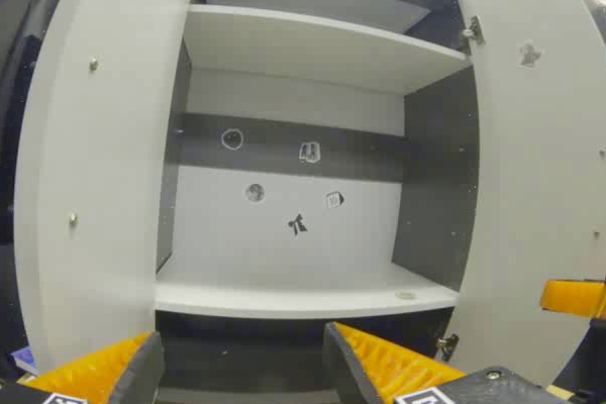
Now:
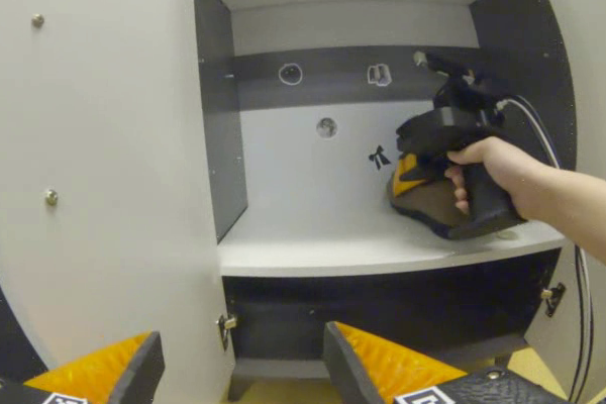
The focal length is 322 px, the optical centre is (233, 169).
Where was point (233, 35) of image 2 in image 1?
[189, 92]
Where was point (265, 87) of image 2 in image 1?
[206, 147]
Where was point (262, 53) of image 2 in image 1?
[211, 114]
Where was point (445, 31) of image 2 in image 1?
[377, 119]
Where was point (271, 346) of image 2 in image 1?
[188, 378]
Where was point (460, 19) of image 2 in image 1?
[393, 109]
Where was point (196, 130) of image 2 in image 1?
[157, 178]
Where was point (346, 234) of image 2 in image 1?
[264, 285]
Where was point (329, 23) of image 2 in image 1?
[277, 97]
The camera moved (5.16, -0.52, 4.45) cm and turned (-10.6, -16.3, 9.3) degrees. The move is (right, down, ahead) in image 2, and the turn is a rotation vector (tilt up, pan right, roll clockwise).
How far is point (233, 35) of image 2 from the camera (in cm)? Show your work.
Match in image 1: (189, 92)
Lens distortion: too large to triangulate
Estimated depth ~ 57.2 cm
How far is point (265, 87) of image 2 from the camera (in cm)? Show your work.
Match in image 1: (206, 147)
Lens distortion: too large to triangulate
Estimated depth ~ 58.2 cm
